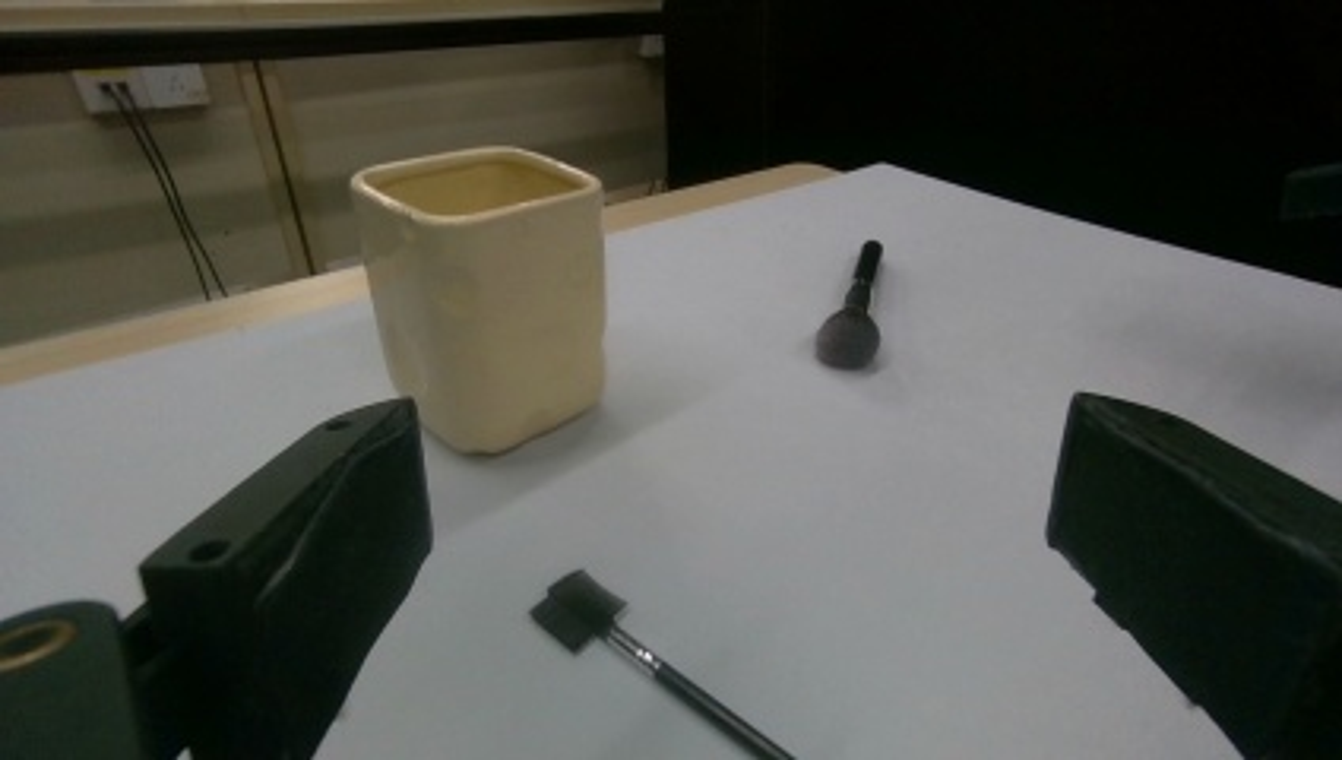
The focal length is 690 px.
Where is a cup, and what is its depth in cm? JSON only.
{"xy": [482, 239], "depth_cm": 24.1}
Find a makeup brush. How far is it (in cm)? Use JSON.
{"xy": [580, 609], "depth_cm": 23.2}
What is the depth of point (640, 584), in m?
0.244
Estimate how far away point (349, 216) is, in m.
1.465
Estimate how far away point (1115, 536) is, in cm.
8.1
